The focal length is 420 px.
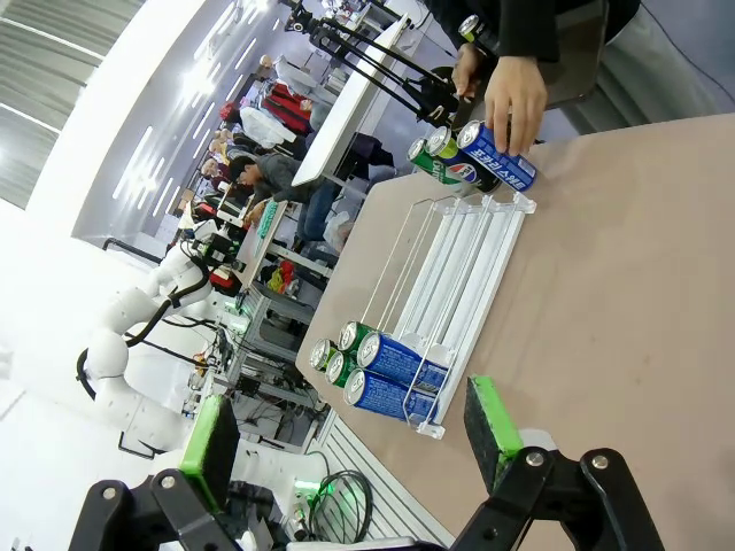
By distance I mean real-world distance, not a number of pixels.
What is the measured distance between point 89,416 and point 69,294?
1190 millimetres

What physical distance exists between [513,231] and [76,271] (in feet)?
12.703

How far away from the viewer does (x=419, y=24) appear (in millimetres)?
3258

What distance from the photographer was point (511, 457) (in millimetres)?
102

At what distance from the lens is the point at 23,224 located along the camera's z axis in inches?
113.07

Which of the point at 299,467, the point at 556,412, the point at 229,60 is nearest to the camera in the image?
the point at 556,412

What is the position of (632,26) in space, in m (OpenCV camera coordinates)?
(0.544, -0.533, 0.618)

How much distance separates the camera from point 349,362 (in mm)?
613

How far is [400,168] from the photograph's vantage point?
136.90 inches

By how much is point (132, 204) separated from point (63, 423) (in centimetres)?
240.6

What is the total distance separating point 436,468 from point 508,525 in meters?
0.521

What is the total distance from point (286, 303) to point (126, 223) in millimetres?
2720

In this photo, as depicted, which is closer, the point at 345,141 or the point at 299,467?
the point at 299,467

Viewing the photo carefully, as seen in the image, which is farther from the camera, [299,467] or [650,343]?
[299,467]

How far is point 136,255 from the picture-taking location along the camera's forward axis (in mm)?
3800

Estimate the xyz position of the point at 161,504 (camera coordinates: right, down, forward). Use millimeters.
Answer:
(-51, 54, 85)

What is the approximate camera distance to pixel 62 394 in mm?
3219

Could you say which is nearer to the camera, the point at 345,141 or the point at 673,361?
the point at 673,361

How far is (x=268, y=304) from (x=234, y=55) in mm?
3196

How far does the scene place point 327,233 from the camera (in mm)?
2473

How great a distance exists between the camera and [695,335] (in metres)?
0.312

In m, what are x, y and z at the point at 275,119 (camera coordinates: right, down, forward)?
(-0.919, -1.637, 3.864)

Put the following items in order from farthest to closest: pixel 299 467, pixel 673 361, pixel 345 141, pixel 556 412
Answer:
1. pixel 345 141
2. pixel 299 467
3. pixel 556 412
4. pixel 673 361
